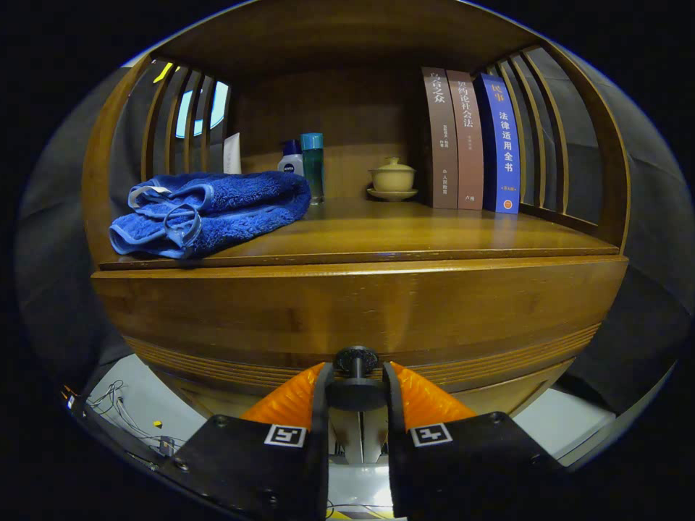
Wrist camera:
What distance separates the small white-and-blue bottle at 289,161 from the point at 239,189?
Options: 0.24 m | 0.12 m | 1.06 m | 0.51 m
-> 0.24 m
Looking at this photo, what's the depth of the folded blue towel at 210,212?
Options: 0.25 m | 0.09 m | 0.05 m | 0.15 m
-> 0.15 m
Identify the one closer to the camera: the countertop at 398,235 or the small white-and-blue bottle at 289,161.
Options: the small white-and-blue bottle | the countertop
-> the countertop
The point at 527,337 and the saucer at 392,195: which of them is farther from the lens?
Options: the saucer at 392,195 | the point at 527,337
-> the saucer at 392,195
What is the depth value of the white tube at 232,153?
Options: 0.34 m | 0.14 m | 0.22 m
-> 0.34 m
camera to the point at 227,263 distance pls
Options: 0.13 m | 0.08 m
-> 0.13 m
